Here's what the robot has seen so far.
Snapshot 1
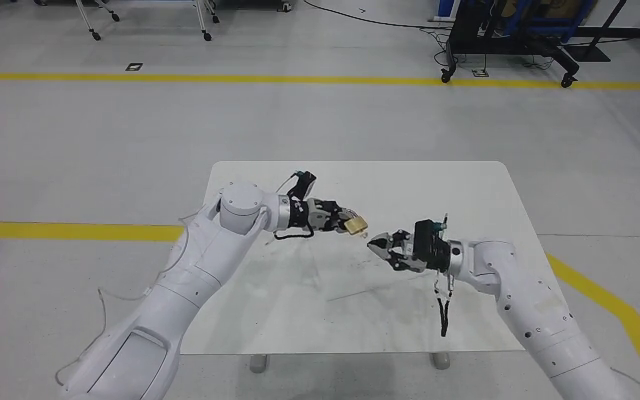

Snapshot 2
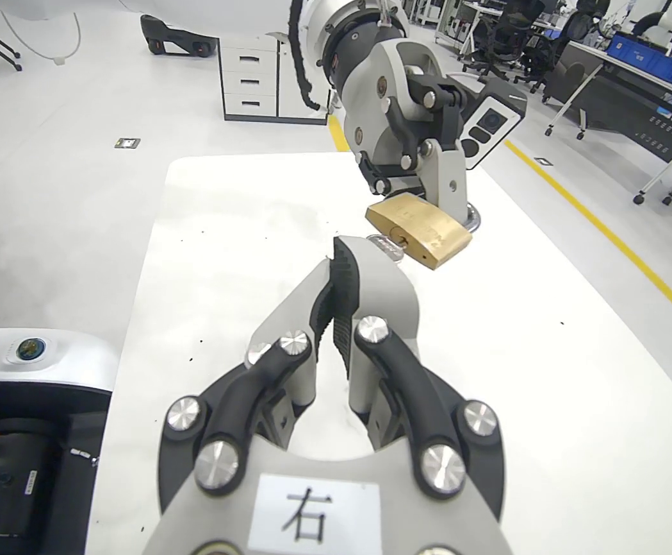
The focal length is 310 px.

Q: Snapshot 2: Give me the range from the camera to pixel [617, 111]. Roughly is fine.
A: 252 centimeters.
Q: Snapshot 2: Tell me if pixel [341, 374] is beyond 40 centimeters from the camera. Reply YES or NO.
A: NO.
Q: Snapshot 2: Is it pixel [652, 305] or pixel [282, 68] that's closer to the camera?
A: Pixel [652, 305].
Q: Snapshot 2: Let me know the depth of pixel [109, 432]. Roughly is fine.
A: 25 centimeters.
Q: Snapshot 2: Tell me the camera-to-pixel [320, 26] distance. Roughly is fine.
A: 21 centimeters.
